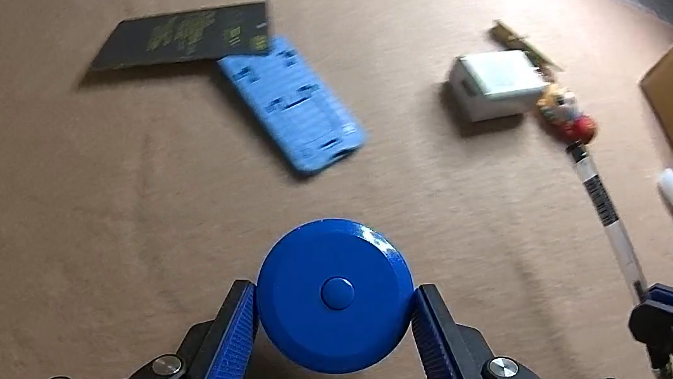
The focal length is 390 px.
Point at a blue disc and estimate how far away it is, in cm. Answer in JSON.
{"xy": [334, 288], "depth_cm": 11.4}
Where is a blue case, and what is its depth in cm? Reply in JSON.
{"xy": [302, 117], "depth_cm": 17.7}
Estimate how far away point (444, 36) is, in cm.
23.3
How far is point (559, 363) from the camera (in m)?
0.15
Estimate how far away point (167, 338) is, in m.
0.13
